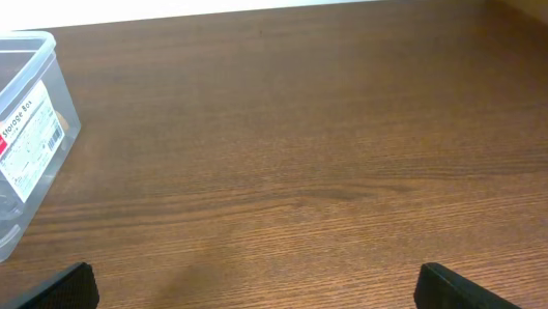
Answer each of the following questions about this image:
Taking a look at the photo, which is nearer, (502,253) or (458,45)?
(502,253)

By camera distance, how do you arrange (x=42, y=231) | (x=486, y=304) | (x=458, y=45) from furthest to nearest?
(x=458, y=45)
(x=42, y=231)
(x=486, y=304)

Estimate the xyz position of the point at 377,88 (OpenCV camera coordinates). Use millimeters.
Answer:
(124, -79, 415)

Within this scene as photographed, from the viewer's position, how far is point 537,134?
362mm

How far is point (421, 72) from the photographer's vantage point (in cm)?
44.5

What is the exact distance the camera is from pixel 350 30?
527mm

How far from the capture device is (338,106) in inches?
15.20

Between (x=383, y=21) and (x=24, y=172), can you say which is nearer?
(x=24, y=172)

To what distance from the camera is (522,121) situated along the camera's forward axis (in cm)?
37.6

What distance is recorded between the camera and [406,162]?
0.326 metres

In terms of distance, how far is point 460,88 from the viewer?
0.419 meters

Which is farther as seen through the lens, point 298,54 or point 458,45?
point 458,45

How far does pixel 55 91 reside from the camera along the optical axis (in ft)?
0.926

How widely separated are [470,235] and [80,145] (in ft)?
1.184

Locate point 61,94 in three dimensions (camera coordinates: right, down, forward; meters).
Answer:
(-0.195, -0.055, 0.294)

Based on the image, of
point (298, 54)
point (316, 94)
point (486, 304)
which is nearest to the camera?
point (486, 304)

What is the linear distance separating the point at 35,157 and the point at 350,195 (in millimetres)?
259

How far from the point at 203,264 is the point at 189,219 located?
0.141 feet

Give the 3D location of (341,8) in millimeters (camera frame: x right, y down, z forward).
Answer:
(116, -253, 592)

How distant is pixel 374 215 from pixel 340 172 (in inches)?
2.01

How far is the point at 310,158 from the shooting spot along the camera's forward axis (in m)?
0.325

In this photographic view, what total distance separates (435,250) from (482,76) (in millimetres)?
288

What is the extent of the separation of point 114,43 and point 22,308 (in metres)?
0.503
